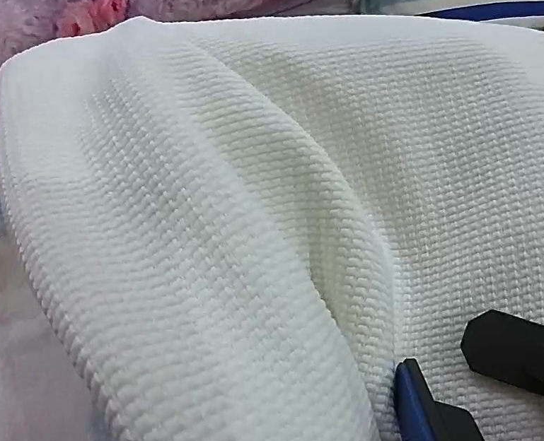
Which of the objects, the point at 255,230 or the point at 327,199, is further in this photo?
the point at 327,199

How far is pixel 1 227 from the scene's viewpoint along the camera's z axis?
0.34 metres

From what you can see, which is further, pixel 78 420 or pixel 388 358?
pixel 78 420

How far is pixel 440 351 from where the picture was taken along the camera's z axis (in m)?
0.12

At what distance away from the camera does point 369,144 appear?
142mm

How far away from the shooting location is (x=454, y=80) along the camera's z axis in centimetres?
14.5

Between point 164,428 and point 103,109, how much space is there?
0.287ft

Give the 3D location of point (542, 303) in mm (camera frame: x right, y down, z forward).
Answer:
(83, 24, 114)

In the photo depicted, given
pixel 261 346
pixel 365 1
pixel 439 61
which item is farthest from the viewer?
pixel 365 1

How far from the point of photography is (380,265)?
0.416 feet

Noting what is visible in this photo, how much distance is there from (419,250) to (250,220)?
0.204ft

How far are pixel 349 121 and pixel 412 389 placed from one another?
88 millimetres

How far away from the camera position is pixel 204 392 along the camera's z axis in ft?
0.24

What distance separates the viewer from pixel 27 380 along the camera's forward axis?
299 millimetres

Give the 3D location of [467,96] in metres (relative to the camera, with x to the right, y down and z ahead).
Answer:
(0.069, -0.047, 0.143)

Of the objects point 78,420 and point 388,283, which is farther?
point 78,420

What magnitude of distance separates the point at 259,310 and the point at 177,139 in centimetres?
4.7

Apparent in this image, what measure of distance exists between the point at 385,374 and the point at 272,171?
6.7cm

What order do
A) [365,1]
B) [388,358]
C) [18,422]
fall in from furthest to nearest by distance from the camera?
[365,1] > [18,422] > [388,358]

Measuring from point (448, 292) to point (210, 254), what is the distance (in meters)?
0.08

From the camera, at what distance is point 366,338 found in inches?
4.70

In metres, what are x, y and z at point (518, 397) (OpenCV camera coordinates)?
(0.073, 0.052, 0.106)

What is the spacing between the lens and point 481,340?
11.2 centimetres
